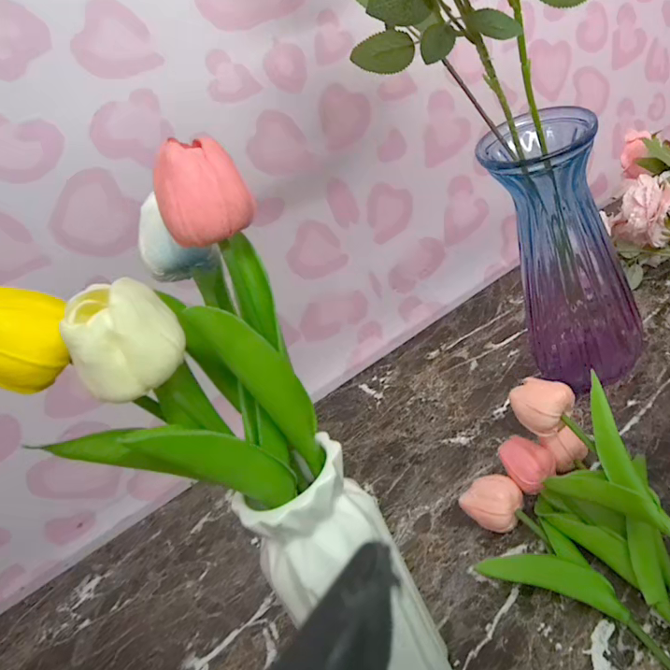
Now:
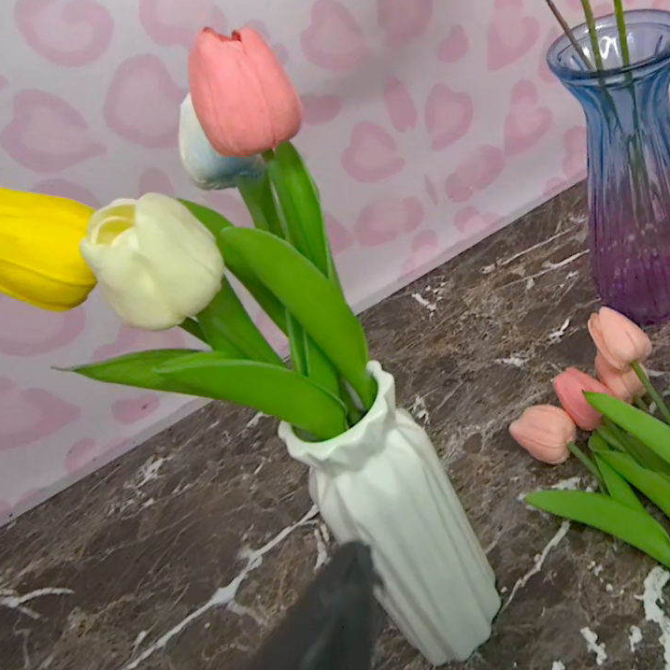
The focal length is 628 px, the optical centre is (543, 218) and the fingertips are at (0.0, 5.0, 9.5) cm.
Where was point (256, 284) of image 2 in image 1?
[212, 360]
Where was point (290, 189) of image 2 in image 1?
[243, 275]
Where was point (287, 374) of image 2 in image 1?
[240, 443]
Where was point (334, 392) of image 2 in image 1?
[284, 461]
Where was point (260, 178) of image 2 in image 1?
[214, 269]
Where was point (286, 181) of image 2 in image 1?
[239, 268]
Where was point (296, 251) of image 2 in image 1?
[250, 328]
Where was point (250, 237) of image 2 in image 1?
[209, 315]
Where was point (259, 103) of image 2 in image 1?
[217, 199]
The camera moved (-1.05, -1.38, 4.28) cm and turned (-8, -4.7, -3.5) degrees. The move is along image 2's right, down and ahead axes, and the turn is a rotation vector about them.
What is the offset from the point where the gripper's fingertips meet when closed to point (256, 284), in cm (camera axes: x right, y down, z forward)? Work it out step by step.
Match in image 1: (212, 360)
Lens distortion: small, but non-square pixels can throw off triangulation
Depth by eye ≈ 24.0 cm
Right of the camera = (x - centre x) · depth / focal length = (256 - 543) · 24.0 / 628 = -11.0 cm
Down from the camera = (y - centre y) · depth / focal length = (284 - 218) · 24.0 / 628 = 2.5 cm
From the fingertips = (right, down, depth) - fingertips = (-11.0, 2.5, 24.0) - (0.0, 5.0, 9.5) = (-11.0, -2.5, 14.5) cm
Would closing now pinch that exact spot? no
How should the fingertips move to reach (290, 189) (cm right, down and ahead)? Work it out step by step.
Match in image 1: (243, 275)
Lens distortion: small, but non-square pixels can throw off triangulation
Depth by eye ≈ 25.7 cm
Right of the camera = (x - centre x) · depth / focal length = (290 - 543) · 25.7 / 628 = -10.4 cm
Down from the camera = (y - centre y) · depth / focal length = (189 - 218) · 25.7 / 628 = -1.2 cm
From the fingertips = (right, down, depth) - fingertips = (-10.4, -1.2, 25.7) - (0.0, 5.0, 9.5) = (-10.4, -6.2, 16.2) cm
Would closing now pinch that exact spot? no
